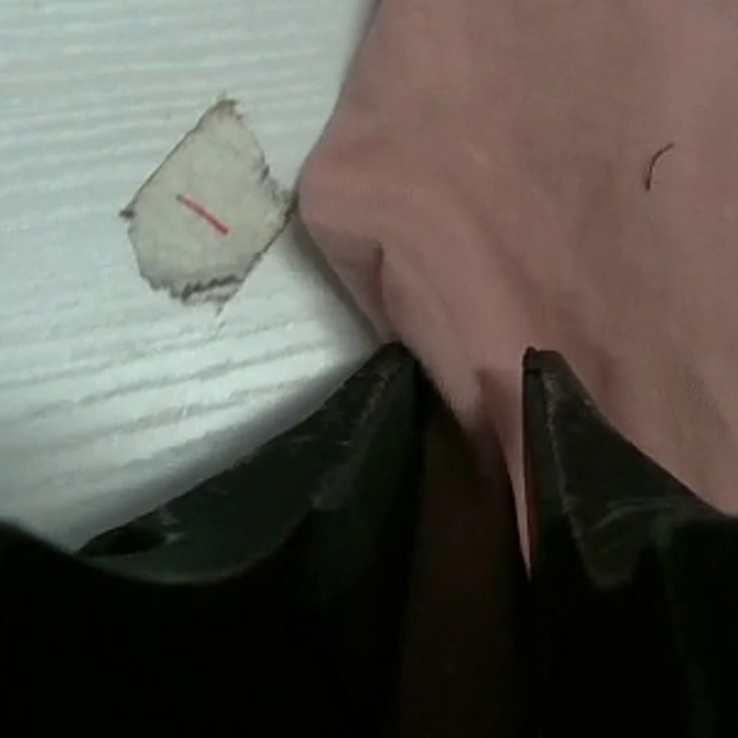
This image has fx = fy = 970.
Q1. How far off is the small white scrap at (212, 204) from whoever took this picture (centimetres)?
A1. 14.6 cm

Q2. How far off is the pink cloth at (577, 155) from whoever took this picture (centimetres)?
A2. 17.4 cm

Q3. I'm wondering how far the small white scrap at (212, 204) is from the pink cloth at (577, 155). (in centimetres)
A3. 6.5 cm

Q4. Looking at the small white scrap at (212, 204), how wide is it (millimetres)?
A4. 27 mm

